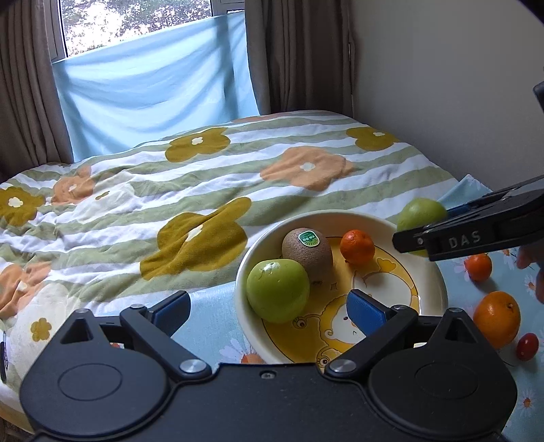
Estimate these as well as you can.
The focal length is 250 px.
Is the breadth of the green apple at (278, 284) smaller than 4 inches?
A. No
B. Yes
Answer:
B. Yes
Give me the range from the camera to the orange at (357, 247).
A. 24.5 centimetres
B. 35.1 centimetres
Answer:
A. 24.5 centimetres
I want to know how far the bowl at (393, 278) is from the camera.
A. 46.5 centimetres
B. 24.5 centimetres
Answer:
B. 24.5 centimetres
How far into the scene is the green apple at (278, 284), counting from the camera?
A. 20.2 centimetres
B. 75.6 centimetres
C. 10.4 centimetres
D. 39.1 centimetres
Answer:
A. 20.2 centimetres
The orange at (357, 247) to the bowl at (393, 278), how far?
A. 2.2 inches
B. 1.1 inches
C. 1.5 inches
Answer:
A. 2.2 inches
